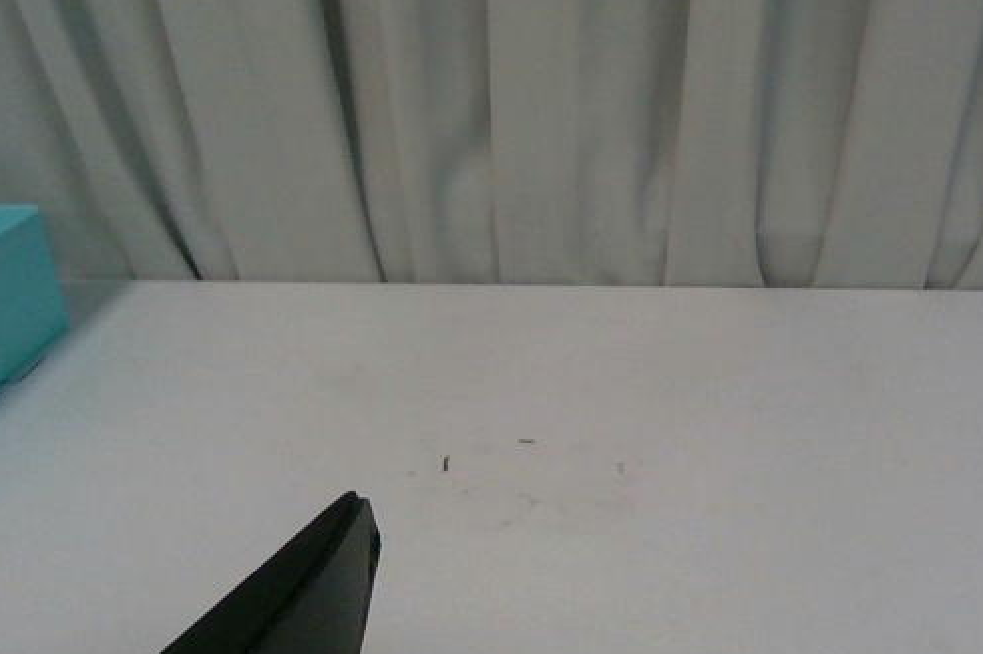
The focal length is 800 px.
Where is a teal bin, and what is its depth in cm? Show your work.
Position in the image: (0, 253)
Edges: (11, 205), (11, 376)
Size in pixels = 376 - 205 = 171 px
Real size ~ 12.4 cm
Depth = focal length * real size / size in pixels = 800 * 12.4 / 171 = 58.0 cm
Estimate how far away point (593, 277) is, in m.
0.652
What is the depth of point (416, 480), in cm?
48.3
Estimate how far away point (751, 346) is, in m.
0.616
